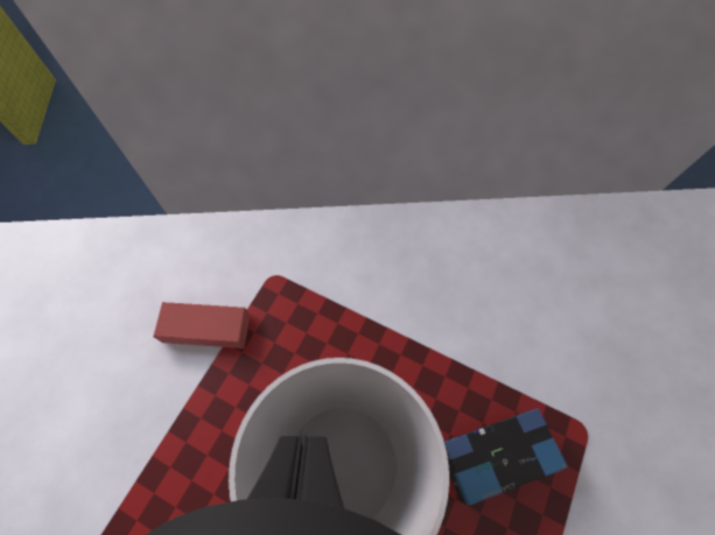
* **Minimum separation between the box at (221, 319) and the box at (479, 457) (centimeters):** 15.6 cm
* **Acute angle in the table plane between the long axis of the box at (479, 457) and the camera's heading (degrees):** 68°
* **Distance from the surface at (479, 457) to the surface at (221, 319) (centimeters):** 20.1 cm
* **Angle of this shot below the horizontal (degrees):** 64°
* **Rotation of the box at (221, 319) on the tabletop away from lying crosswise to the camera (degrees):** 3°
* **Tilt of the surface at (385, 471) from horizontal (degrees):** 0°
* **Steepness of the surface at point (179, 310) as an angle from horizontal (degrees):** 1°
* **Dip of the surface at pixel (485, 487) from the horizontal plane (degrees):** 0°
